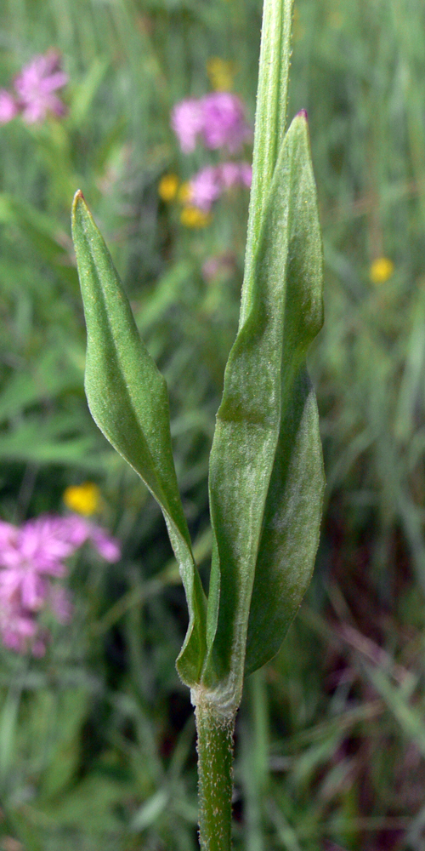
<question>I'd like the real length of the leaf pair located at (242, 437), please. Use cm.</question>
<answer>7.3</answer>
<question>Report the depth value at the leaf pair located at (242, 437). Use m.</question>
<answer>0.139</answer>
